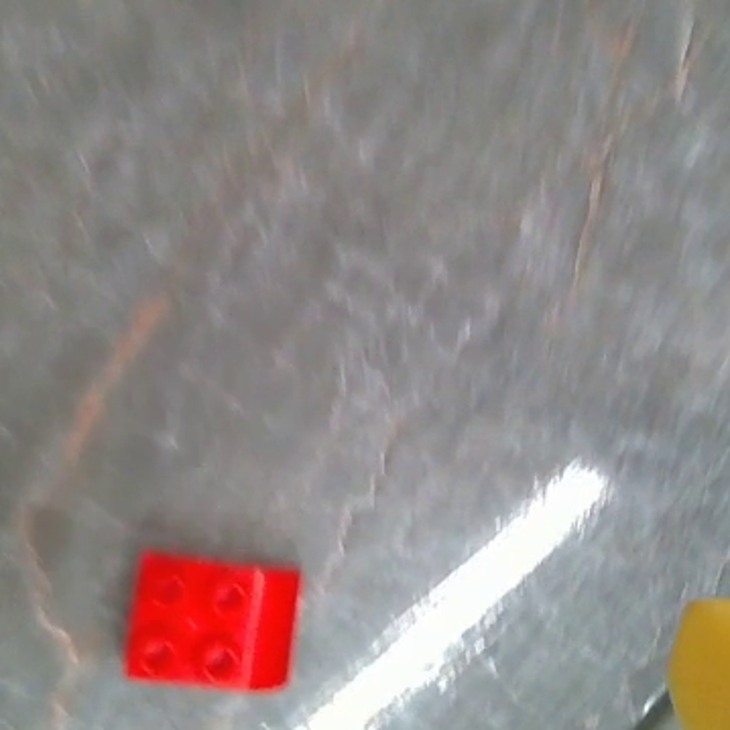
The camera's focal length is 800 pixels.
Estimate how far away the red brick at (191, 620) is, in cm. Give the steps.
Actual span ≈ 4.7 cm
Edge pixels: (128, 613), (294, 632)
Apparent span = √((294 − 128)² + (632 − 613)²) = 167 px
Distance = focal length × actual span ÷ apparent span = 800 × 4.7 ÷ 167 = 22.5 cm
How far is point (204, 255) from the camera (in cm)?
24.5
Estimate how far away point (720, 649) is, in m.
0.08
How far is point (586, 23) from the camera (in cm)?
28.1
